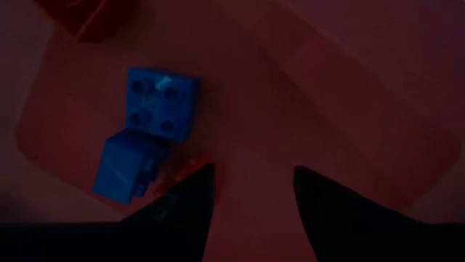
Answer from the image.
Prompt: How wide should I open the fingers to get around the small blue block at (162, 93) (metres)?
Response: Best guess: 0.034 m.

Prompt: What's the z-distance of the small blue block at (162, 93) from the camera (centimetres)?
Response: Estimated at 11.2 cm.

